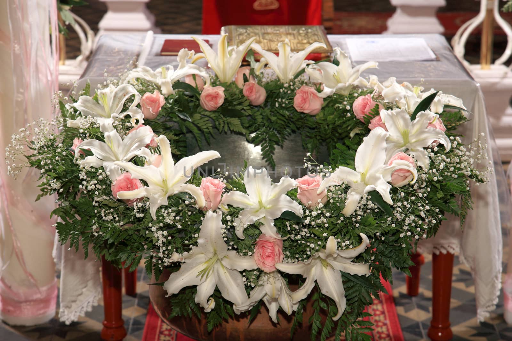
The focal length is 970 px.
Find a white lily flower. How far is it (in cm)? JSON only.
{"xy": [166, 176], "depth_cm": 165.8}
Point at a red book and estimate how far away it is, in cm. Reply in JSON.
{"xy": [179, 45], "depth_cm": 245.8}
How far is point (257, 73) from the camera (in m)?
2.006
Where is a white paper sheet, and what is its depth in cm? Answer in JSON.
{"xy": [389, 49], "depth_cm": 246.5}
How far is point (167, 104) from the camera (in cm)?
195.5
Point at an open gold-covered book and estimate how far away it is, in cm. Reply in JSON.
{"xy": [279, 36], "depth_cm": 239.9}
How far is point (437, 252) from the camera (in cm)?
230.0
